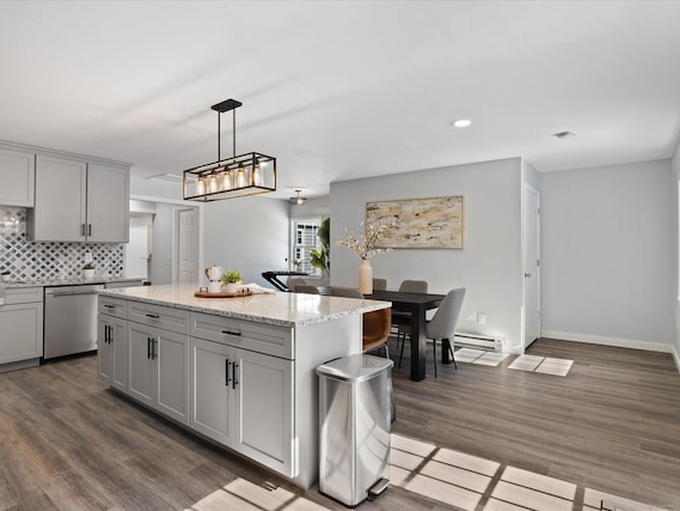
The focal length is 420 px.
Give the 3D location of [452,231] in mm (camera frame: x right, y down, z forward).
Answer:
(1496, -319, 5676)

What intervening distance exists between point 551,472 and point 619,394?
1.82 meters

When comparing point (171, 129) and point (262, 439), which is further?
point (171, 129)

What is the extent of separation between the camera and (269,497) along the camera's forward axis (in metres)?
2.16

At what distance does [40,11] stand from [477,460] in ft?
11.2

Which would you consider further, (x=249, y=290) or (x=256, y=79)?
(x=249, y=290)

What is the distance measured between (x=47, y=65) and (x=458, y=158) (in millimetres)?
4200

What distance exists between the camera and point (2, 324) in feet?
13.9

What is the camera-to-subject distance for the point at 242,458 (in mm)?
2537

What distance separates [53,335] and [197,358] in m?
3.00

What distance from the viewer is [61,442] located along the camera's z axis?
2707 millimetres

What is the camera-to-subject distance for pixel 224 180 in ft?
10.8

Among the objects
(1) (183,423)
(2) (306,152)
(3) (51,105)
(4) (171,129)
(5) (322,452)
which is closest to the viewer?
(5) (322,452)

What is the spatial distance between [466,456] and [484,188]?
3.64 m

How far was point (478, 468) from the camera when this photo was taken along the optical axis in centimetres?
247

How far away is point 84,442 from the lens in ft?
8.91

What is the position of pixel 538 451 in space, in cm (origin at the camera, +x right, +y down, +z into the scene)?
(125, 123, 269)

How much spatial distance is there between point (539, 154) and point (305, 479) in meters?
4.46

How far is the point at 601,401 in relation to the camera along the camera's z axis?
11.8 feet

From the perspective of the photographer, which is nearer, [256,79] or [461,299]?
[256,79]

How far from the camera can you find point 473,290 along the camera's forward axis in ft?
18.1

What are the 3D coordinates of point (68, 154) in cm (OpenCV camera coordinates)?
(-318, -118, 486)

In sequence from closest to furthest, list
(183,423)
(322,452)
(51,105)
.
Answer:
(322,452) < (183,423) < (51,105)
